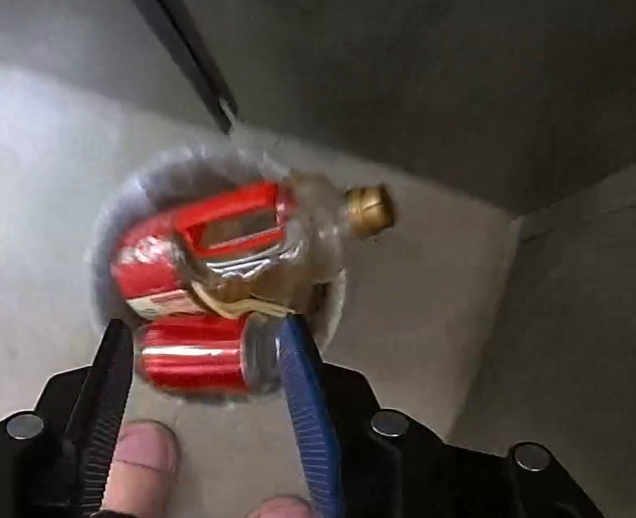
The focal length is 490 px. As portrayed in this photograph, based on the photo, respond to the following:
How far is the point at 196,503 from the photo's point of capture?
0.511m

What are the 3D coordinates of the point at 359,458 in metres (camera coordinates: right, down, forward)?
(0.008, 0.032, 0.075)

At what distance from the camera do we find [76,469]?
0.063 meters

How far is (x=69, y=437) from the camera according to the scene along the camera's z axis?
6.8 centimetres

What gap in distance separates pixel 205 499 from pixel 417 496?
528mm

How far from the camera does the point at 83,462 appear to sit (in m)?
0.065

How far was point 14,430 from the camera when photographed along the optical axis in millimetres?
61

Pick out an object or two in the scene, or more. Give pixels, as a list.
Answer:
- red-handled bottle (262,242)
- pale peel (238,304)
- floor (6,331)

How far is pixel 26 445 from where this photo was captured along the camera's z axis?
0.059 metres

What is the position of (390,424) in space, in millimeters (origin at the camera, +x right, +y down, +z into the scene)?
(13, 27, 78)

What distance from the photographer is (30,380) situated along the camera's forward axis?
0.543 metres

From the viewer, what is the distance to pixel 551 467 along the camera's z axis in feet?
0.227
